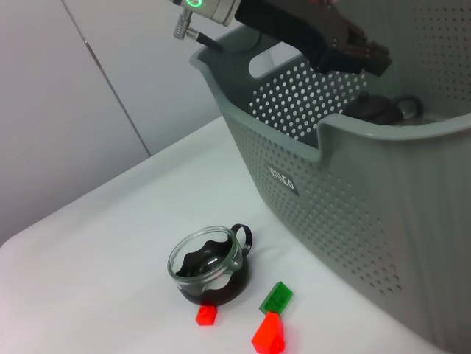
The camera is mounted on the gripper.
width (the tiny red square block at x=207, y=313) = 0.018 m.
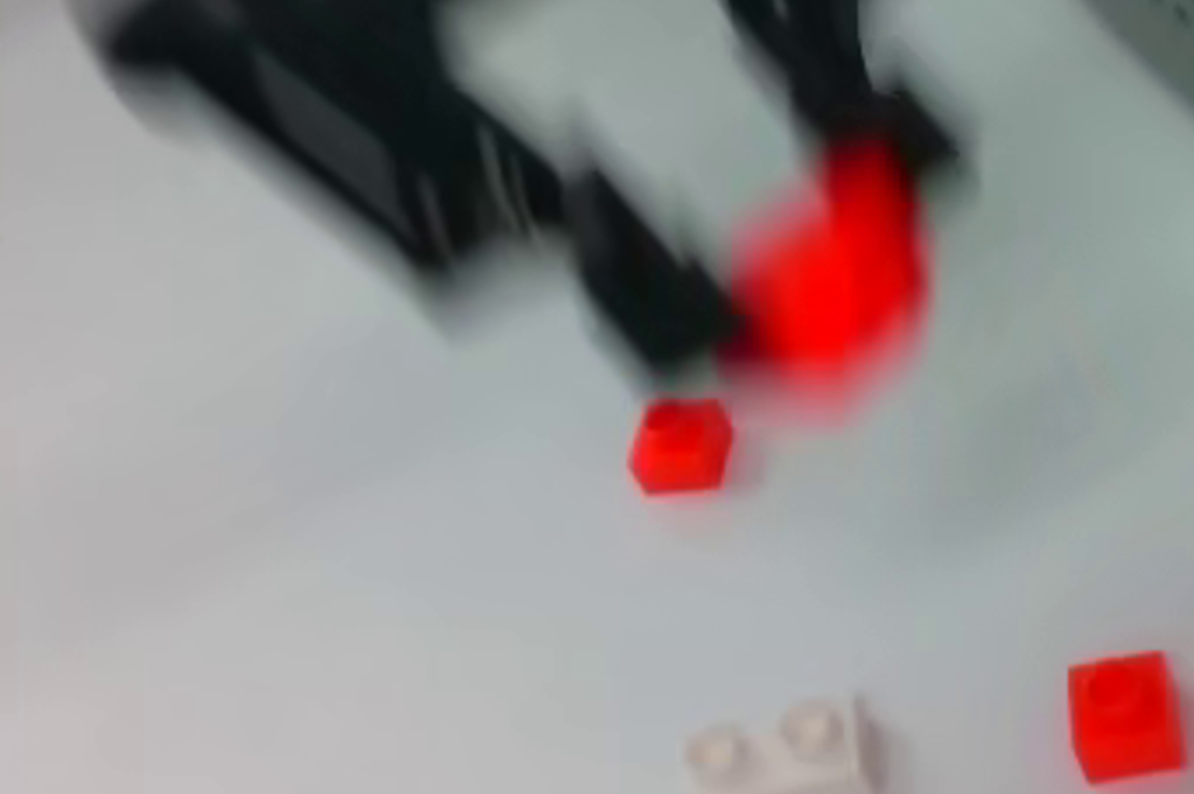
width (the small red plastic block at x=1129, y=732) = 0.016 m.
